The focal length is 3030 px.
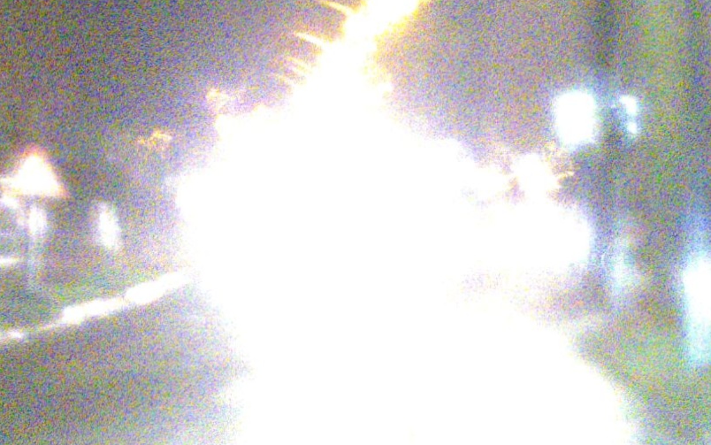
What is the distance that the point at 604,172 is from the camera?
5093 centimetres

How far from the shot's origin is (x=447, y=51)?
5102 cm

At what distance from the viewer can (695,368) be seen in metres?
27.9

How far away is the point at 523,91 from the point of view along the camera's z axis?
167 feet

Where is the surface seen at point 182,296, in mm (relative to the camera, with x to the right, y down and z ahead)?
(-2539, 1083, 44730)

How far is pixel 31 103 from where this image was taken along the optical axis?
1754 inches

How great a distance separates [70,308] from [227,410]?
21.5 meters

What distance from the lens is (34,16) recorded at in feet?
146

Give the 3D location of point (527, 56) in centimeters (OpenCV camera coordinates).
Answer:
(289, -278, 5095)

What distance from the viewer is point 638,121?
5087 cm

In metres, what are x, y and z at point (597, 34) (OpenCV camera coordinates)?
(4.07, -3.15, 50.90)

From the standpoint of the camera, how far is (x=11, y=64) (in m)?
44.3

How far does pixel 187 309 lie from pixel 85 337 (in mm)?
1569

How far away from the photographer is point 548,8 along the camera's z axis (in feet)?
167
